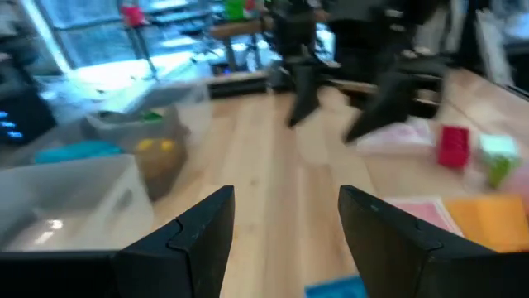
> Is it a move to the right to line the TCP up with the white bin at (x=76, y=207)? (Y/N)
N
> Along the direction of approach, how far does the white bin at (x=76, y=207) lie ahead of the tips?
20.8 cm
